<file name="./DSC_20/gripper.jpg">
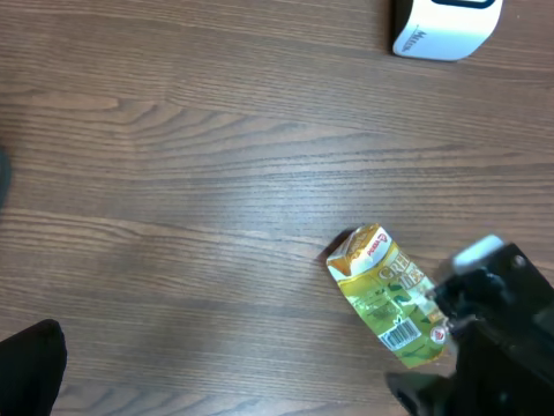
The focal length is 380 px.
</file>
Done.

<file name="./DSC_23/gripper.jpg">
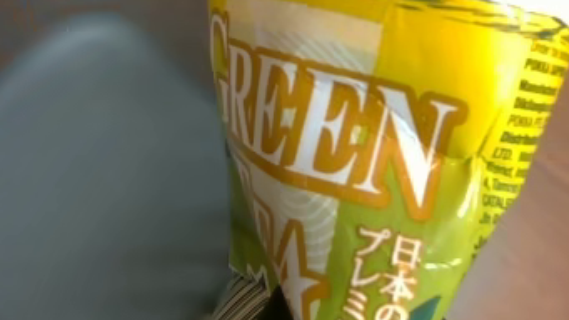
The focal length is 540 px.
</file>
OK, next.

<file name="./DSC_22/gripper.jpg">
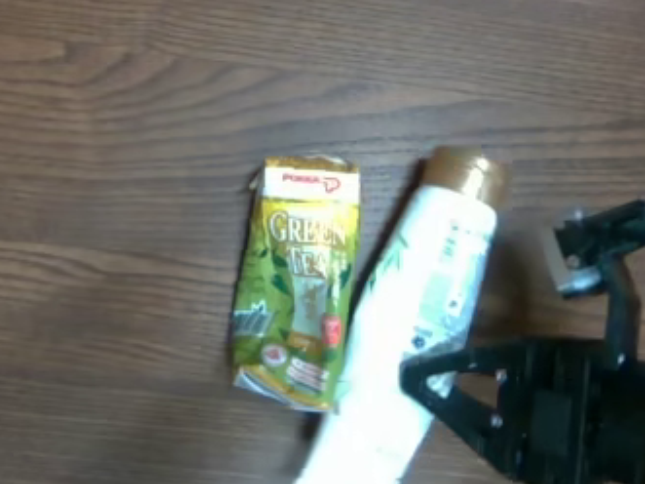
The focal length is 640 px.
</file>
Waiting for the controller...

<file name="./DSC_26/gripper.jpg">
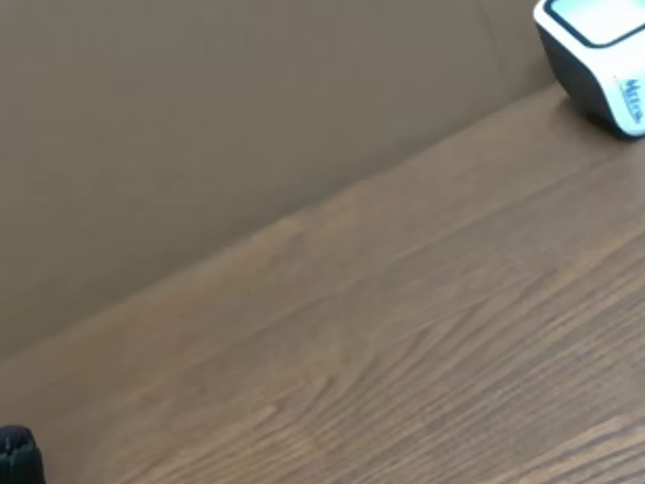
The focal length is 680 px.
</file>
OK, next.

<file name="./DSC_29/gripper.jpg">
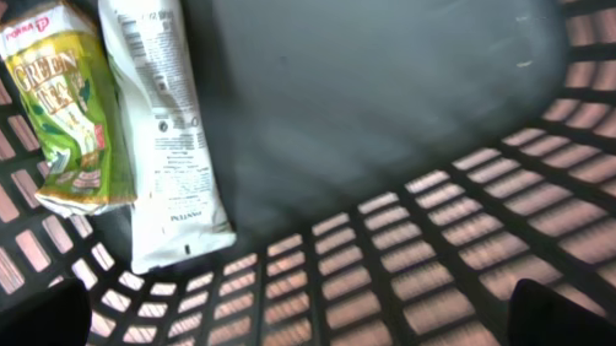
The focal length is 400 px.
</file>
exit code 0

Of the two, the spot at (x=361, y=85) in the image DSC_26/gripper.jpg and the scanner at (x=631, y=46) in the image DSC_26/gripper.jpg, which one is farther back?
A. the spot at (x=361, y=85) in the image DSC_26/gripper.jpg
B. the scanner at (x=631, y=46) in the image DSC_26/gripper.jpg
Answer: A.
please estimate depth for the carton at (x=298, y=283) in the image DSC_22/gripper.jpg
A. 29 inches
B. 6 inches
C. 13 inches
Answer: C.
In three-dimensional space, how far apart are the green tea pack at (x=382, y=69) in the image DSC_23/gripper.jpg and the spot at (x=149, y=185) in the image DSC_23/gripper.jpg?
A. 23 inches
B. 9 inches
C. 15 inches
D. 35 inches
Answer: C.
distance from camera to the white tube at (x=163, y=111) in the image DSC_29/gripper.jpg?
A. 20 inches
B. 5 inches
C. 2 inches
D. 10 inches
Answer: D.
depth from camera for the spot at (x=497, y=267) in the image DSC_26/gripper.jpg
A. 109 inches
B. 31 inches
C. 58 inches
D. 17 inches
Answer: D.
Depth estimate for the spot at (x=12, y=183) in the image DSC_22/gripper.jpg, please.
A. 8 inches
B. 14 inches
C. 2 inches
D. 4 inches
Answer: B.
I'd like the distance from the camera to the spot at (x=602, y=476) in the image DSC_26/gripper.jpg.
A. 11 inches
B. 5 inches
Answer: A.
